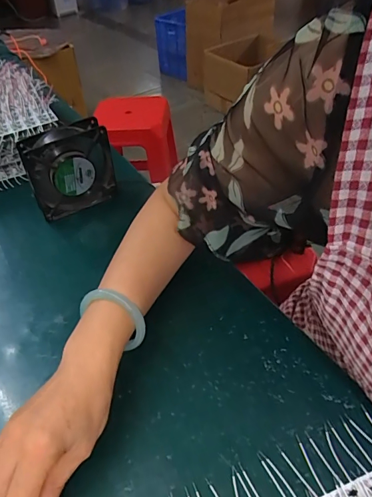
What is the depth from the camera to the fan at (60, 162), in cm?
56.0
